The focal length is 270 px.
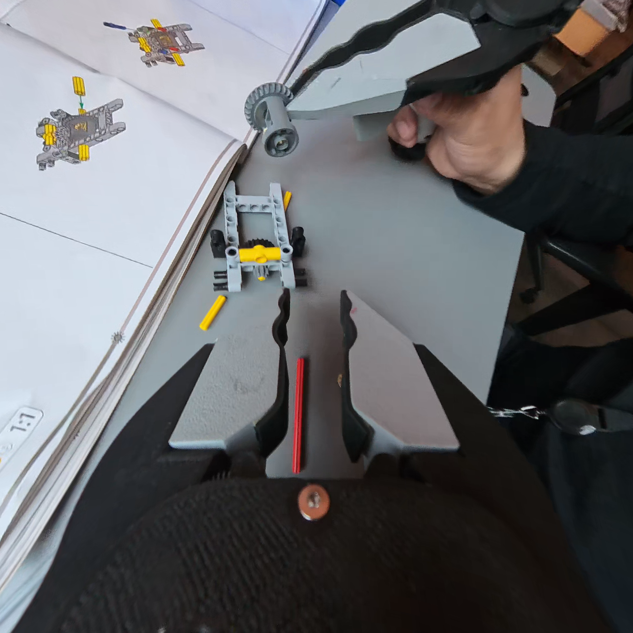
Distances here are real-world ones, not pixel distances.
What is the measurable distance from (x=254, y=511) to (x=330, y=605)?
18 millimetres

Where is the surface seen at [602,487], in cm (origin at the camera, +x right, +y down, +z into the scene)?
(21.2, 12.7, 19.7)

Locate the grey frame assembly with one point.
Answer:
(256,239)

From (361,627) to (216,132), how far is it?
0.784 ft

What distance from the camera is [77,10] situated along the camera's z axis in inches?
7.61

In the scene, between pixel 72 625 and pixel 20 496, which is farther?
pixel 20 496

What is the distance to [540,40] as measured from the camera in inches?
5.19

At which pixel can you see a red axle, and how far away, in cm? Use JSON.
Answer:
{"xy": [298, 414], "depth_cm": 15.6}

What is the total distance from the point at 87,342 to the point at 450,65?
22.9 cm

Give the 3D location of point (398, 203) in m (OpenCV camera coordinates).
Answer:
(0.074, -0.101, 0.238)

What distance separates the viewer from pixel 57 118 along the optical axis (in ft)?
0.528

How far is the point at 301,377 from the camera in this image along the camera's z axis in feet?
0.533

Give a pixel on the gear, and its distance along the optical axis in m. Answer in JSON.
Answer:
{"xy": [270, 116], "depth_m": 0.139}

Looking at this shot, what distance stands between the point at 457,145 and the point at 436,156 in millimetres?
34

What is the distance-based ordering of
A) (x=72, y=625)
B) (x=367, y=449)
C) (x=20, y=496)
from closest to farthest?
(x=72, y=625) → (x=367, y=449) → (x=20, y=496)

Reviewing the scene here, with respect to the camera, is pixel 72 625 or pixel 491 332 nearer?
pixel 72 625

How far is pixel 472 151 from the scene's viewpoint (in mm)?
203

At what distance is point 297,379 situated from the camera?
0.533ft

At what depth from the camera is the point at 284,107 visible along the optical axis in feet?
0.460

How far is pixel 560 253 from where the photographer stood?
1.091 feet
